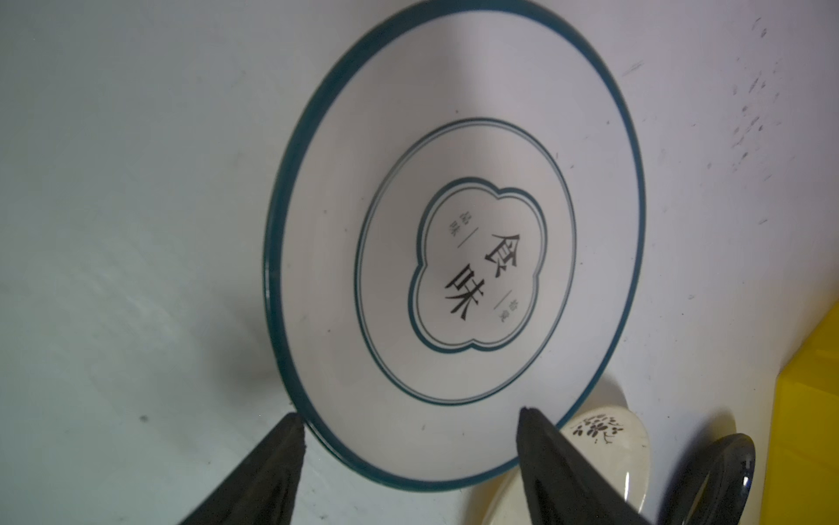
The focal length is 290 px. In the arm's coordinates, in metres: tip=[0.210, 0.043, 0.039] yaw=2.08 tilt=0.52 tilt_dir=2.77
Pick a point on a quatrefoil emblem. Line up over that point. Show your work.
Quatrefoil emblem: at (453, 228)
Where the gripper would land: (380, 379)
Gap right in the image: about 0.034 m
Gap up in the image: about 0.058 m
Image right, in the arm's axes = (cos(yaw), sin(yaw)) = (cos(2.08), sin(2.08)) = (-0.487, 0.873)
Image up, in the arm's axes = (-sin(yaw), cos(yaw)) = (-0.873, -0.487)
Move = gap right * image right + gap up * image up = 0.034 * (-0.487, 0.873) + 0.058 * (-0.873, -0.487) = (-0.067, 0.001) m
Target = tip + move = (0.210, 0.043) + (-0.067, 0.001) = (0.143, 0.044) m
Length of the move = sqrt((-0.067)^2 + 0.001^2) = 0.067 m
Lined up before the move (within 0.02 m)? 0.067 >= 0.02, so no
